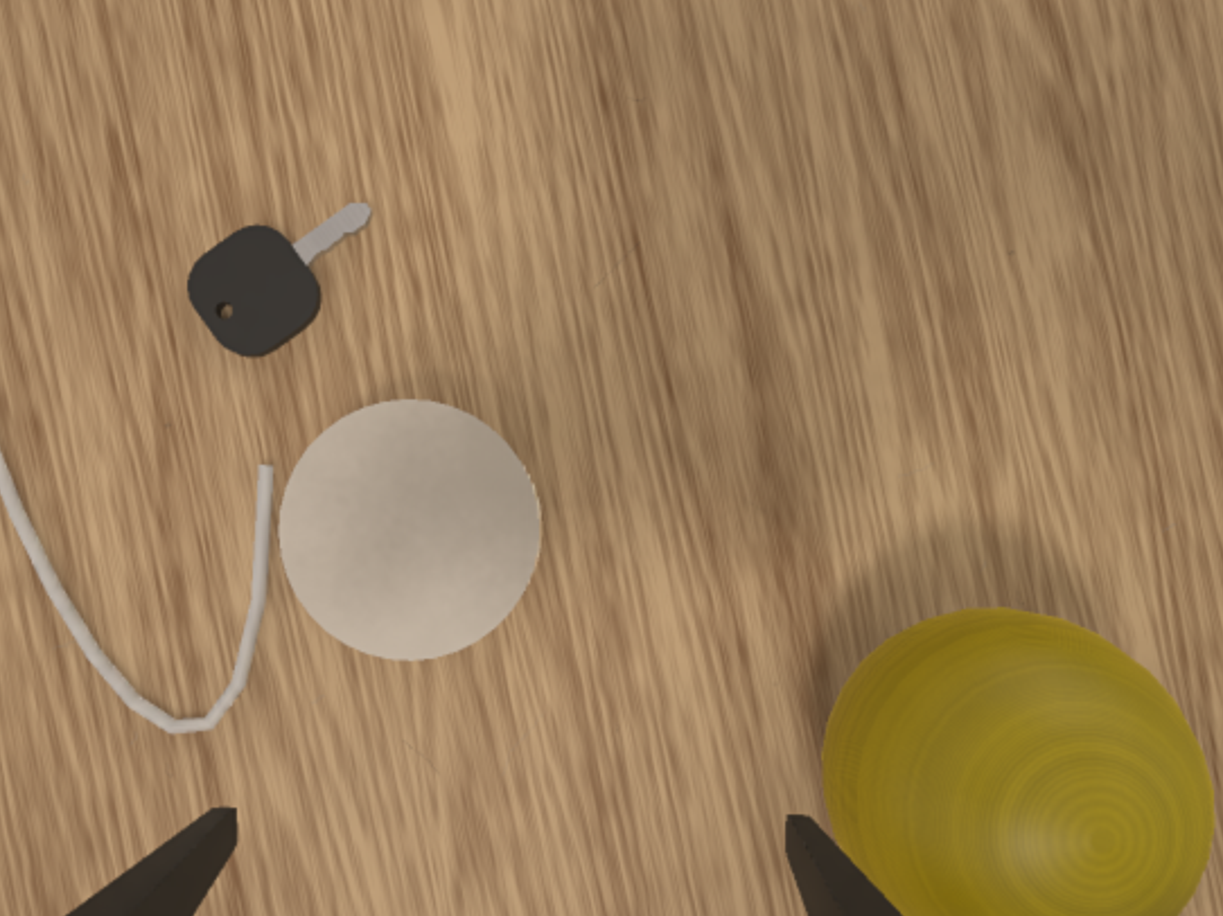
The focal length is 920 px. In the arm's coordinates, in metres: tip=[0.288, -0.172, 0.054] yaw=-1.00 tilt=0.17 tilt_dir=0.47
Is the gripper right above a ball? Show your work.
Ball: at (1018, 790)
Spot straight below the gripper: (533, 703)
Offset right in the picture ≈ 0.080 m
Offset up in the picture ≈ -0.001 m
Picture right, in the arm's axes = (cos(yaw), sin(yaw)) = (cos(-1.00), sin(-1.00)) = (0.540, -0.841)
Picture up, in the arm's axes = (-sin(yaw), cos(yaw)) = (0.841, 0.540)
Move = offset right × picture right + offset up × picture up = 0.080 × (0.540, -0.841) + (-0.001) × (0.841, 0.540) = (0.042, -0.068) m
Goal = tip + move = (0.288, -0.172) + (0.042, -0.068) = (0.330, -0.240) m
Distance to move = √(0.042² + (-0.068)²) = 0.080 m
Lined up (within 0.02 m)? 0.080 ≥ 0.02, so no
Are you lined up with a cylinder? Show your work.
Cylinder: at (409, 529)
Spot straight below the gripper: (533, 703)
Offset right in the picture ≈ -0.025 m
Offset up in the picture ≈ 0.040 m
Picture right, in the arm's axes = (cos(yaw), sin(yaw)) = (cos(-1.00), sin(-1.00)) = (0.540, -0.841)
Picture up, in the arm's axes = (-sin(yaw), cos(yaw)) = (0.841, 0.540)
Move = offset right × picture right + offset up × picture up = -0.025 × (0.540, -0.841) + 0.040 × (0.841, 0.540) = (0.020, 0.043) m
Goal = tip + move = (0.288, -0.172) + (0.020, 0.043) = (0.308, -0.129) m
Distance to move = √(0.020² + 0.043²) = 0.047 m
Lined up (within 0.02 m)? 0.047 ≥ 0.02, so no
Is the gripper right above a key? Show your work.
Key: at (267, 283)
Spot straight below the gripper: (533, 703)
Offset right in the picture ≈ -0.061 m
Offset up in the picture ≈ 0.096 m
Picture right, in the arm's axes = (cos(yaw), sin(yaw)) = (cos(-1.00), sin(-1.00)) = (0.540, -0.841)
Picture up, in the arm's axes = (-sin(yaw), cos(yaw)) = (0.841, 0.540)
Move = offset right × picture right + offset up × picture up = -0.061 × (0.540, -0.841) + 0.096 × (0.841, 0.540) = (0.048, 0.103) m
Goal = tip + move = (0.288, -0.172) + (0.048, 0.103) = (0.336, -0.069) m
Distance to move = √(0.048² + 0.103²) = 0.114 m
Lined up (within 0.02 m)? 0.114 ≥ 0.02, so no
